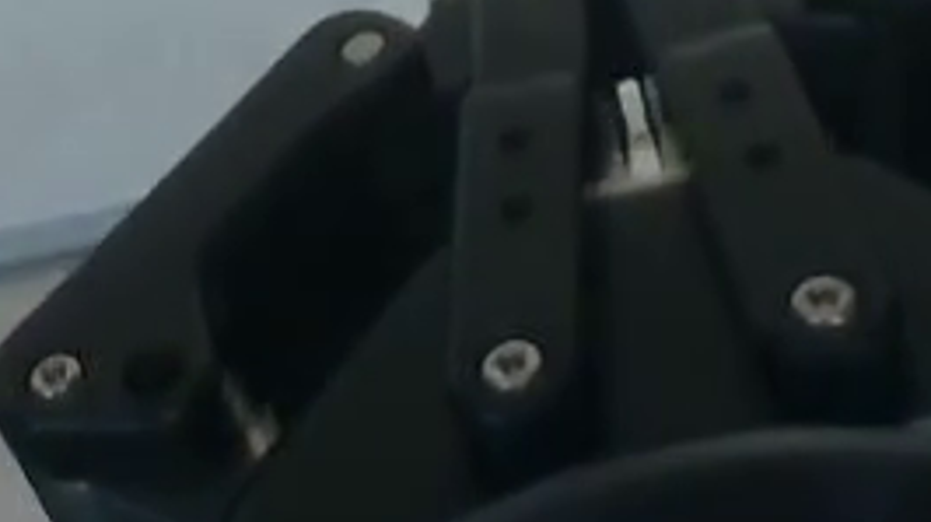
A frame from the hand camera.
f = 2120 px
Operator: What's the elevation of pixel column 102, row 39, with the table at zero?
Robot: 0.000 metres
